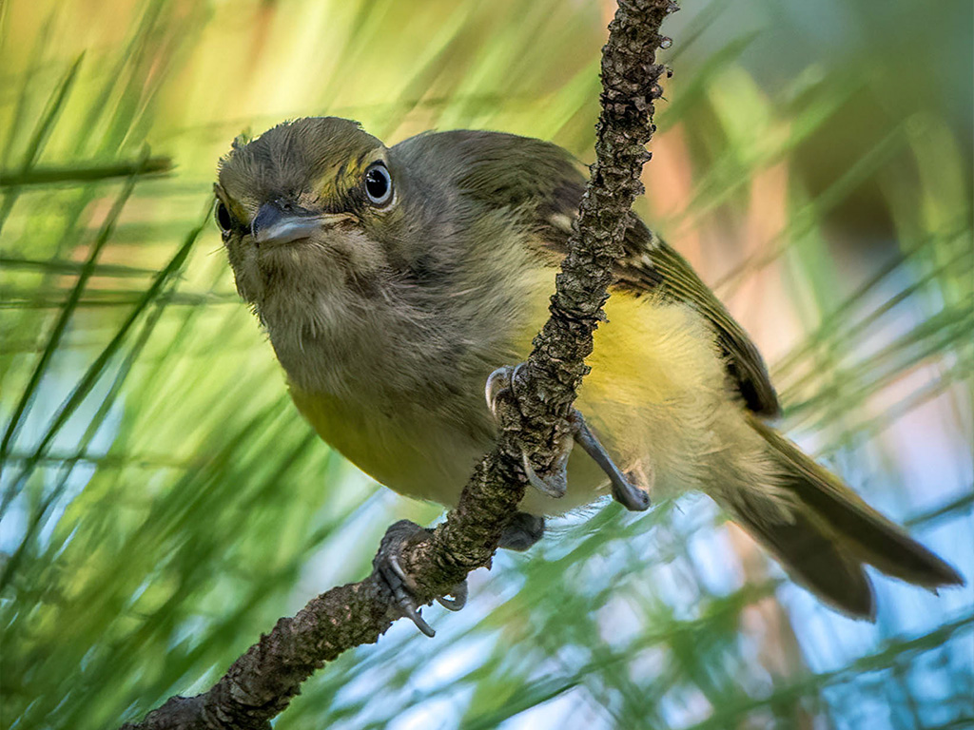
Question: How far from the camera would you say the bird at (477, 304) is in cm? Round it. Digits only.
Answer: 21

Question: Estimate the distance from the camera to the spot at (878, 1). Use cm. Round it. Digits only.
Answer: 24

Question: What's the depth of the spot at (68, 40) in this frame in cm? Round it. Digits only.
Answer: 17

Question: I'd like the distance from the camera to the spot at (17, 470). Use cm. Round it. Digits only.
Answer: 15

